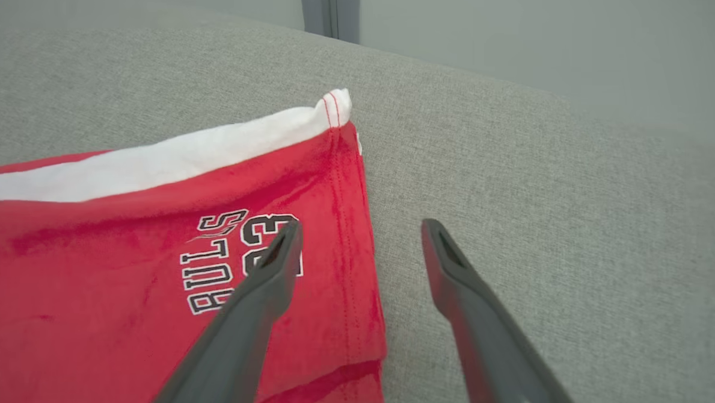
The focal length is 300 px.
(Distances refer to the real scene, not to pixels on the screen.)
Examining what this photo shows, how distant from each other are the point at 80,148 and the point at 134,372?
15.8cm

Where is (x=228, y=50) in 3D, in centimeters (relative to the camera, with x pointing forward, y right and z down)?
(24.4, -10.7, -12.6)

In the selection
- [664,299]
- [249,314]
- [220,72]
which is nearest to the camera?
[249,314]

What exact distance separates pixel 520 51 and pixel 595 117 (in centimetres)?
33.7

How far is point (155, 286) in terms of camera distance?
147mm

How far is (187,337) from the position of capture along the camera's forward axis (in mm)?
137

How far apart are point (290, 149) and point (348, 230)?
5.5 centimetres

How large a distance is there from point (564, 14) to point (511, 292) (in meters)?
0.476

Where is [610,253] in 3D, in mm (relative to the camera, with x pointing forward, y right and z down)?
(183, 157, 32)

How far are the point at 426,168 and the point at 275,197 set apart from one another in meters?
0.100

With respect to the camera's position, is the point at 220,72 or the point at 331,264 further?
the point at 220,72

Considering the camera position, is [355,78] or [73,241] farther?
[355,78]

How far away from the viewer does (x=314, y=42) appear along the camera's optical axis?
0.257 meters

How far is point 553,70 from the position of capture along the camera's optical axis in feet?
1.695

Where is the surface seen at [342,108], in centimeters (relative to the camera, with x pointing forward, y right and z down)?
(16.1, -0.8, -5.0)

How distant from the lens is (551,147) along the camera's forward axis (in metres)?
0.217

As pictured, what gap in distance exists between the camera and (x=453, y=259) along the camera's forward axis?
0.092 meters

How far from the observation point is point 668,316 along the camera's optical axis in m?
0.170

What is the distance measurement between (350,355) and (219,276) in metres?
0.077

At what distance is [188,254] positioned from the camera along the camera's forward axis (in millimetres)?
152

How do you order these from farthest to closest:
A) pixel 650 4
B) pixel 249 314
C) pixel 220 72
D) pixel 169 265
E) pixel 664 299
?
pixel 650 4 > pixel 220 72 > pixel 664 299 > pixel 169 265 > pixel 249 314

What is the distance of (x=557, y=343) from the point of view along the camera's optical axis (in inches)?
6.29

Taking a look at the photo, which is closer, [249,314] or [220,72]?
[249,314]
